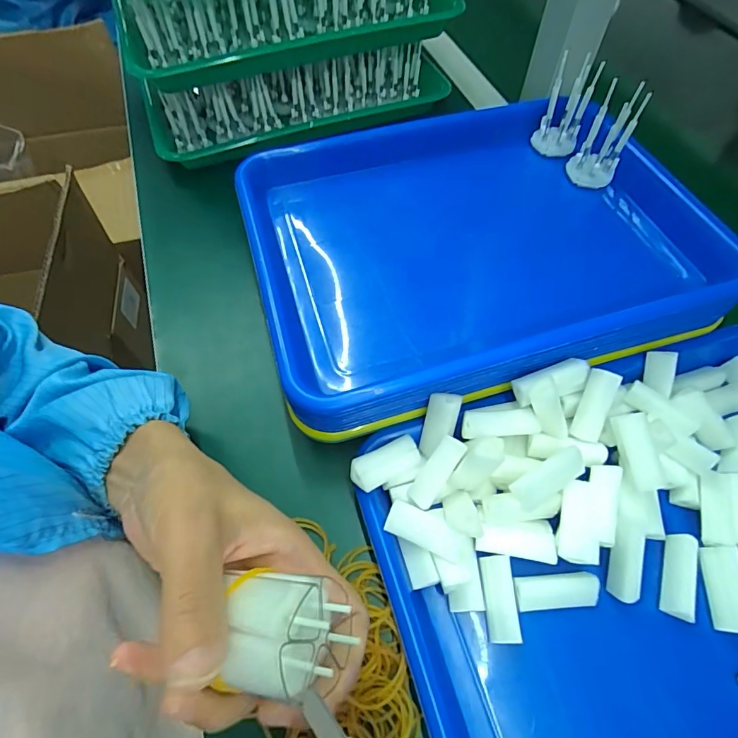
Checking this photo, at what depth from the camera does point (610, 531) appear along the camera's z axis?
0.27 meters

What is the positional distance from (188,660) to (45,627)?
3.56 inches

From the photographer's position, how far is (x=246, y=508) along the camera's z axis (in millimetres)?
197

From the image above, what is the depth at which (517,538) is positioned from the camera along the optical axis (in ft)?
0.89

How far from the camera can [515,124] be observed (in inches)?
16.01

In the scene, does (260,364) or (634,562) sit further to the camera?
(260,364)

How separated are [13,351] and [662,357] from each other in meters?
0.45

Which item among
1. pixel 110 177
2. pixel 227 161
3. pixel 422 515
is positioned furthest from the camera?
pixel 110 177

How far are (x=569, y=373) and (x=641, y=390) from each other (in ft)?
0.21

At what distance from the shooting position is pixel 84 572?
8.27 inches

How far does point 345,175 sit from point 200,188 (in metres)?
0.18

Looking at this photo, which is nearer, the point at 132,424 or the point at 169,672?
the point at 169,672

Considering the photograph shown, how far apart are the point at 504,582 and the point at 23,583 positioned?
0.24 metres

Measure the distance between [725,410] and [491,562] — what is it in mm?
206

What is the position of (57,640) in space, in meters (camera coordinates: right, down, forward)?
(-0.131, 0.114, 0.188)

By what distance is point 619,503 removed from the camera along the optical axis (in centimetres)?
26.8

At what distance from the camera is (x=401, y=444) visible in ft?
0.94

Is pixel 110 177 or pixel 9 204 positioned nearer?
pixel 9 204

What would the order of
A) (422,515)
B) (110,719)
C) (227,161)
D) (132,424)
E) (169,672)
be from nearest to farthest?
(169,672)
(110,719)
(132,424)
(422,515)
(227,161)

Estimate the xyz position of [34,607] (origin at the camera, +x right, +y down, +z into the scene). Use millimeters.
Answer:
(-138, 98, 184)

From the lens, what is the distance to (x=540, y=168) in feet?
1.34

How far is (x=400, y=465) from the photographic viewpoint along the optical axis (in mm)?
281

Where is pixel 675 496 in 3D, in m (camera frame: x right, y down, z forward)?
(0.199, 0.083, 0.291)
